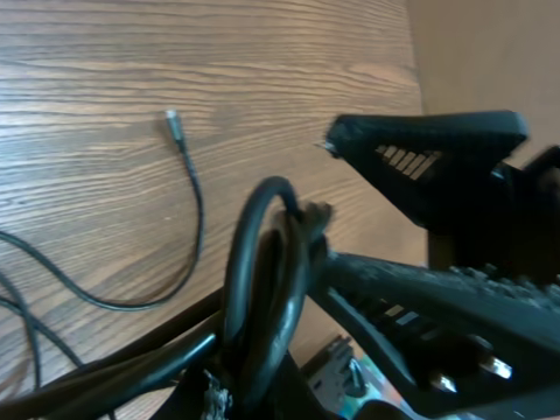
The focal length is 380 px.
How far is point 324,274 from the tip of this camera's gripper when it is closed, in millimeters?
35

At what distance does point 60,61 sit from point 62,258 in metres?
0.152

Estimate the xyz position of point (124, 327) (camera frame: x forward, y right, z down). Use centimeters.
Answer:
(30.7, -13.1, 9.8)

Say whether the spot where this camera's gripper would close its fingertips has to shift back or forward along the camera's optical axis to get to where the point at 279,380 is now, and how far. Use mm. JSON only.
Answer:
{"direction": "back", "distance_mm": 29}

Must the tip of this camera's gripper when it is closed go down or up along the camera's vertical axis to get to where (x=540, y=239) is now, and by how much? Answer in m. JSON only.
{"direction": "up", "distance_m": 0.024}

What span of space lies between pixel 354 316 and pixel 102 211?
0.795 ft

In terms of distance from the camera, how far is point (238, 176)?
0.409 m

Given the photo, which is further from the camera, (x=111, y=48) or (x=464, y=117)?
(x=111, y=48)

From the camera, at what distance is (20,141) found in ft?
0.844

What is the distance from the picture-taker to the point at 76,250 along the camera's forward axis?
0.282 metres

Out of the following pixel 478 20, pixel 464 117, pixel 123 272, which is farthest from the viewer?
pixel 478 20

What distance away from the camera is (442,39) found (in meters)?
0.727

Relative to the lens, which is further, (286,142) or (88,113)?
(286,142)

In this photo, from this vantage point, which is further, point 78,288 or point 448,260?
point 78,288

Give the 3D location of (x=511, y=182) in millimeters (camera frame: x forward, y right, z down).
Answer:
(176, 103, -12)

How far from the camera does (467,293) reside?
10.7 cm

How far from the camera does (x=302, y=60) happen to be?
50.2 centimetres

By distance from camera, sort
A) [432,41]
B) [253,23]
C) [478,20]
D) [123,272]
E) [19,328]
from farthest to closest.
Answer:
[432,41] > [478,20] > [253,23] > [123,272] > [19,328]

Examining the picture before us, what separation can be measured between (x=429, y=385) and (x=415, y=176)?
3.58 inches

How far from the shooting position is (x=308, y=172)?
1.637 feet

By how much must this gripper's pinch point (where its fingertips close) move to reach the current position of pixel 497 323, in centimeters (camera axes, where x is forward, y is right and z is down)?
(0.8, 6.5, -0.4)

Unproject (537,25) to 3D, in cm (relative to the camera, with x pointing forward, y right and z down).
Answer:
(63.7, 41.2, -29.8)

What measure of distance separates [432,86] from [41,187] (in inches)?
28.35

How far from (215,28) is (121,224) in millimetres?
230

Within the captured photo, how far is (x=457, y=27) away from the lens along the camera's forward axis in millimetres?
708

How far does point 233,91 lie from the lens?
1.346 feet

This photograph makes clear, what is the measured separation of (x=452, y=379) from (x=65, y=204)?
0.273 m
